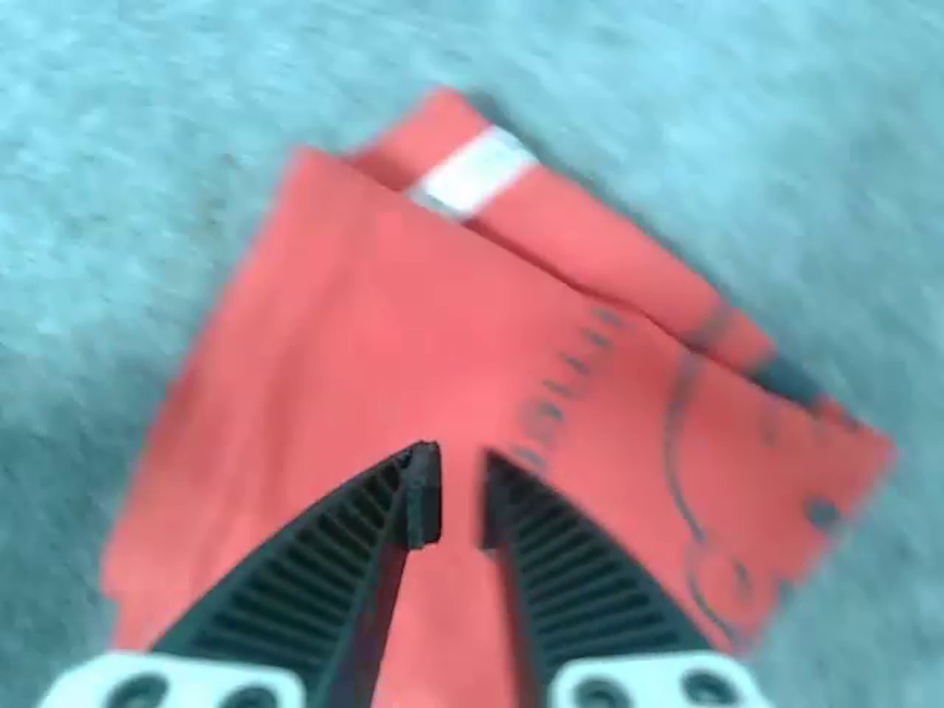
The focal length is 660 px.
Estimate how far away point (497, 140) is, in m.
0.18
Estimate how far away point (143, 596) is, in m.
0.20
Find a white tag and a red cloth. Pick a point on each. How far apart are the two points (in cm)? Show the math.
White tag: at (487, 165), depth ≈ 18.1 cm
Red cloth: at (536, 331), depth ≈ 18.7 cm
Difference across the image ≈ 4.7 cm
Depth difference = 18.7 - 18.1 = 0.6 cm
Straight-line distance = sqrt(difference across the image^2 + depth difference^2) = sqrt(4.7^2 + 0.6^2) = 4.7 cm
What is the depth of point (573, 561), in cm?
9.8
